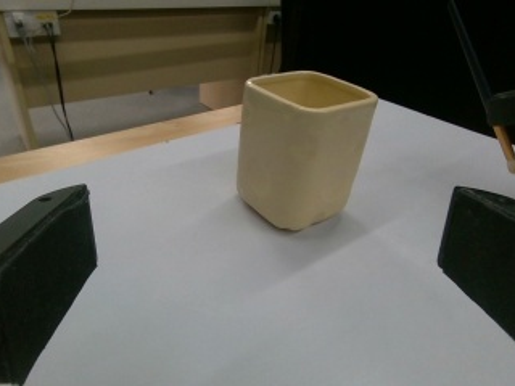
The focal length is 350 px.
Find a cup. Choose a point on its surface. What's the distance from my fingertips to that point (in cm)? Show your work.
Where the fingertips would meet: pixel (261, 199), depth: about 11.2 cm
Cup: pixel (303, 145), depth: about 24.6 cm
Ahead = object depth - fingertip depth = 24.6 - 11.2 = 13.4 cm
Right of the fingertips: about 4.2 cm
Down from the fingertips: about -3.5 cm
Total distance = sqrt(ahead^2 + right^2 + down^2) = sqrt(13.4^2 + 4.2^2 + (-3.5)^2) = 14.5 cm
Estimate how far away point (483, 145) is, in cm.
46.5
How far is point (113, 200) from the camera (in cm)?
32.4
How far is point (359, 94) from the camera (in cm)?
27.6
